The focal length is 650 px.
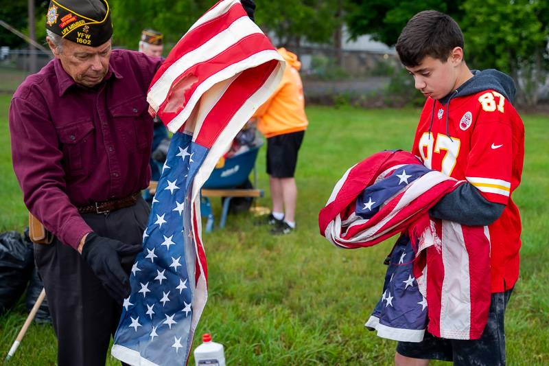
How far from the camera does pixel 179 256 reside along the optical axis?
2.92 meters

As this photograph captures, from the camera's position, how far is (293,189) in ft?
24.0

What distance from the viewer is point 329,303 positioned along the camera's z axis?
5160 millimetres

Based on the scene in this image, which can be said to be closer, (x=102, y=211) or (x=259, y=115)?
(x=102, y=211)

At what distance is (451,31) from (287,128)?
4471 millimetres

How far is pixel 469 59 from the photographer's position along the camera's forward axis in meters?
22.4

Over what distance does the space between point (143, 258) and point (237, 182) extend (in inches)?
187

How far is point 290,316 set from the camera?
16.0 ft

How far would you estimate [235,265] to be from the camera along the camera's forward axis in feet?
19.7

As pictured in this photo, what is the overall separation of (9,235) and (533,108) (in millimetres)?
19076

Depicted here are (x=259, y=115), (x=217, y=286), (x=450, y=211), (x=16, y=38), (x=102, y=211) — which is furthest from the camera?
(x=16, y=38)

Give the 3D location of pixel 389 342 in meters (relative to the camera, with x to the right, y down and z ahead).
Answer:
(0.78, 1.08, 4.39)

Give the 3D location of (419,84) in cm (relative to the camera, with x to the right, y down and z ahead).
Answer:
(62, -42, 277)

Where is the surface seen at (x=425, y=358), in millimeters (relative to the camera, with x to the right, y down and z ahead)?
(712, 830, 3068)

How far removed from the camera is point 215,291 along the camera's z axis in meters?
5.34

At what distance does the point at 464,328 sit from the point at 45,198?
186 centimetres

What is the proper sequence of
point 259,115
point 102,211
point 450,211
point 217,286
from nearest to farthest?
1. point 450,211
2. point 102,211
3. point 217,286
4. point 259,115

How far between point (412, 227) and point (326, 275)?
9.69ft

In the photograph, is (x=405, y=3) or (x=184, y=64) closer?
(x=184, y=64)

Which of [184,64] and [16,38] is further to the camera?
[16,38]

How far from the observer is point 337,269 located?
5.83 m

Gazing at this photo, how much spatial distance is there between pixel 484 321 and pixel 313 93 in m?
21.8

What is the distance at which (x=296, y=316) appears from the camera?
16.0ft
